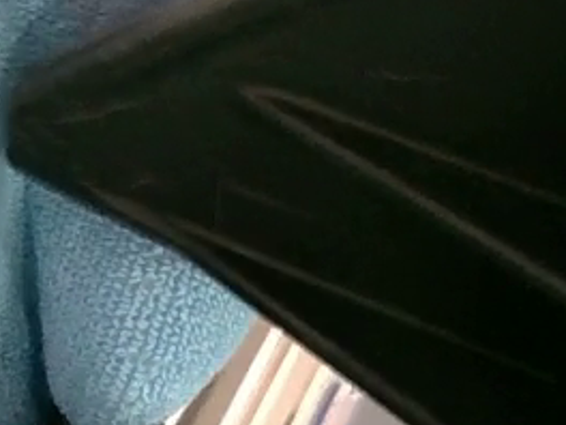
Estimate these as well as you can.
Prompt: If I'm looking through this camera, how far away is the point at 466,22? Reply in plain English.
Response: Approximately 79 mm.

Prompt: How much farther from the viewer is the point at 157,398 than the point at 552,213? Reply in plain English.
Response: Roughly 33 mm farther from the camera.

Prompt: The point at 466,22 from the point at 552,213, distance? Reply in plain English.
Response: Close to 19 mm.

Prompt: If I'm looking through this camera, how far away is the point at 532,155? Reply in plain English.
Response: About 81 mm from the camera.

